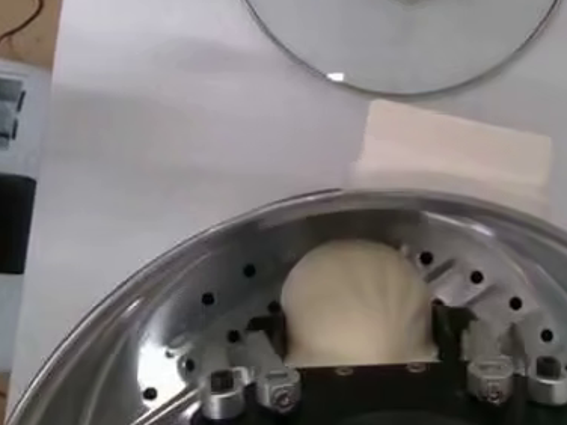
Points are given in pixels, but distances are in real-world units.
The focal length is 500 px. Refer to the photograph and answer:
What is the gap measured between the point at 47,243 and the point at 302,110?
226 millimetres

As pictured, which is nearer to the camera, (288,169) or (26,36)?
(288,169)

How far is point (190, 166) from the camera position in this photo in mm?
395

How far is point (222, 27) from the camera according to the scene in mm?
395

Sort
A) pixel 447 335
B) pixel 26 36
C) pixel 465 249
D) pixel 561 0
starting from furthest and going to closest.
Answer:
pixel 26 36, pixel 561 0, pixel 465 249, pixel 447 335

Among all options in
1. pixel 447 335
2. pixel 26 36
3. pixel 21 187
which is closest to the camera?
pixel 447 335

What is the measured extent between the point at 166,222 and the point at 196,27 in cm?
15.4

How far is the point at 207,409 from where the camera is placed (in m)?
0.147

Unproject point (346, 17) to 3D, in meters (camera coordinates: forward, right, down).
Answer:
(0.377, 0.049, -0.150)

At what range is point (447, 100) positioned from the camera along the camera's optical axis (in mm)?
377

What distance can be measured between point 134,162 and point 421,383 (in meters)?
0.307

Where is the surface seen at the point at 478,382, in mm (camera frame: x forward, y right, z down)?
(144, 59, 51)

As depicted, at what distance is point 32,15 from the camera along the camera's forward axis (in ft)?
3.738

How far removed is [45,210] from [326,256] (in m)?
0.272

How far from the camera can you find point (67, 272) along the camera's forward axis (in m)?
0.408

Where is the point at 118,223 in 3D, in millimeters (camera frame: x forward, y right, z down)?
(400, -126, 9)

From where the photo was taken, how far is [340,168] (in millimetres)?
388

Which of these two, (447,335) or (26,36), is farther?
(26,36)

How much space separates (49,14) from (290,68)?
96.9 cm

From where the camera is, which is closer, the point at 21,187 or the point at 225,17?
the point at 225,17

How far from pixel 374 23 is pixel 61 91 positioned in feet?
0.823

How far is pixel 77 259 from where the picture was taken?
40.6 centimetres

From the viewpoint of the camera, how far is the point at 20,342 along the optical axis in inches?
16.44
